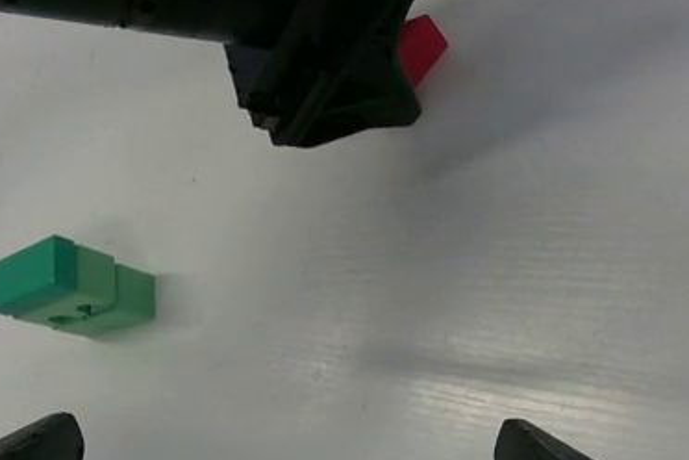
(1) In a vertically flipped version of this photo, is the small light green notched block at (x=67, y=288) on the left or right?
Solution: left
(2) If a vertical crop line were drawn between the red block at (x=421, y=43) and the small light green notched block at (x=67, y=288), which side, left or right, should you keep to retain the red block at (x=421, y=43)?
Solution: right
